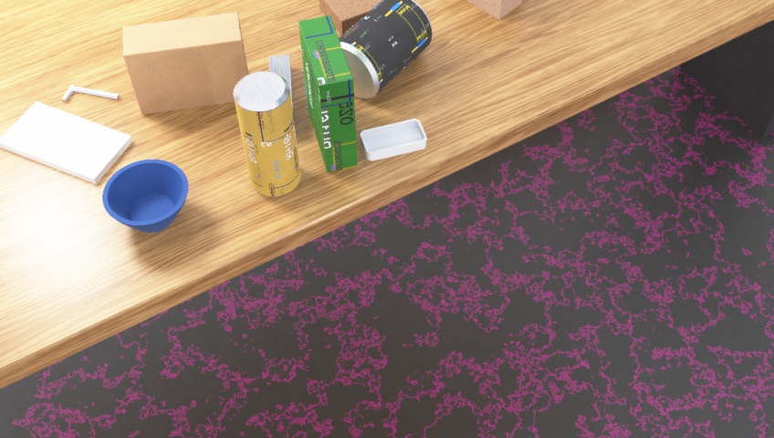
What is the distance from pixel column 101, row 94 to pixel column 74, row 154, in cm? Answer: ~9.5 cm.
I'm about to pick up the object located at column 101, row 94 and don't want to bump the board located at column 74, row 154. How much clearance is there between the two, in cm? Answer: ~1.7 cm.
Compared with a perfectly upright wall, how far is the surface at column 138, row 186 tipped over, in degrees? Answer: ~28 degrees.
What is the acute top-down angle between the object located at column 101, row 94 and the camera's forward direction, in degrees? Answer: ~75 degrees.
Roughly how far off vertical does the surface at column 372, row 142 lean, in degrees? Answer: ~90 degrees.
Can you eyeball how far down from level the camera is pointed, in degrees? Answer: ~53 degrees.
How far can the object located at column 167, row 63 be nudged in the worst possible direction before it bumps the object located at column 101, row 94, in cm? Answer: ~2.4 cm.
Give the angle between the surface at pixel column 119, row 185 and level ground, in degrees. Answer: ~66 degrees.
